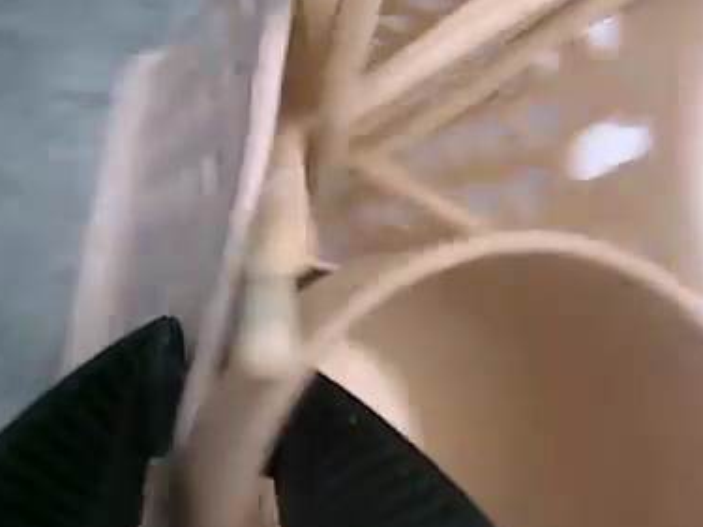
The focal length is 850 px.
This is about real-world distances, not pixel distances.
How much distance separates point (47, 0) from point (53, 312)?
89mm

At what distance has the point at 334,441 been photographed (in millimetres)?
109

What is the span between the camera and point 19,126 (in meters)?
0.226

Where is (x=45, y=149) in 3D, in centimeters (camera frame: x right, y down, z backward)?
(-8.6, -3.2, -23.2)

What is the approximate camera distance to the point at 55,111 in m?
0.235

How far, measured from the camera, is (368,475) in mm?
103

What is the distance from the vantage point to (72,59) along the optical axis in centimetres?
23.7

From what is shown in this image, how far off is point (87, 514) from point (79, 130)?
17.0 centimetres

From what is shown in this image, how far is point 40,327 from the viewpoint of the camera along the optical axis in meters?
0.233

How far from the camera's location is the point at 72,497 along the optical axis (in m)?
0.093

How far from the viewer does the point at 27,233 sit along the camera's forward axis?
22.9 cm

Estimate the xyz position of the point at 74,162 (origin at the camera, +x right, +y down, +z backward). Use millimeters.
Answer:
(-80, -29, -239)

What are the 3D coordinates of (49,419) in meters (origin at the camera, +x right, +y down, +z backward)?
(-0.037, 0.019, -0.103)

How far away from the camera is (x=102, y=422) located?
106 mm
